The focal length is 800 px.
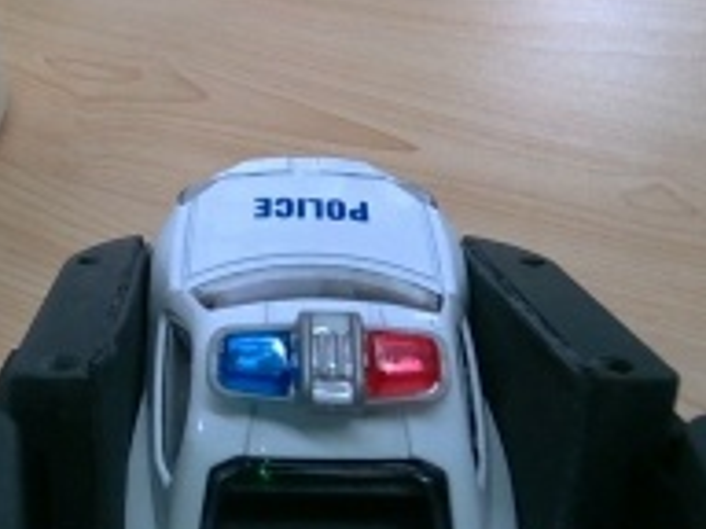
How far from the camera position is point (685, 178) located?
10.21 inches

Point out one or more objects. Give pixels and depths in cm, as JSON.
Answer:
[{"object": "toy police car", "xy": [314, 369], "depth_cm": 7.5}]

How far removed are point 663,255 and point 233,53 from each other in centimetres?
15.2

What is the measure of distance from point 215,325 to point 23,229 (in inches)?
6.91

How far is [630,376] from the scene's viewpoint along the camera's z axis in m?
0.074

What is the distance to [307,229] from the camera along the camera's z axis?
0.085m

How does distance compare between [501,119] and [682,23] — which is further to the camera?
[682,23]

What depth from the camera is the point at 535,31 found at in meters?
0.292

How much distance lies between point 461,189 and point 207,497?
0.188m

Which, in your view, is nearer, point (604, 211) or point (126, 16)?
point (604, 211)

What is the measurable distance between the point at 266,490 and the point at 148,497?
0.013 metres

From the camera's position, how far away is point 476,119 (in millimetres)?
267

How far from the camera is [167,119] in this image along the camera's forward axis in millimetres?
259

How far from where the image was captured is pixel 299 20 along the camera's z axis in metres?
0.290

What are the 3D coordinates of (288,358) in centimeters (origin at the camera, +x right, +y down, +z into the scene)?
(-0.6, 0.9, 7.6)

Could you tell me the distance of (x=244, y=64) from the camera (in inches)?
10.84

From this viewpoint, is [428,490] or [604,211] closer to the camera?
[428,490]

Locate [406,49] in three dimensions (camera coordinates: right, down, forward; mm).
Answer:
(18, -75, 283)
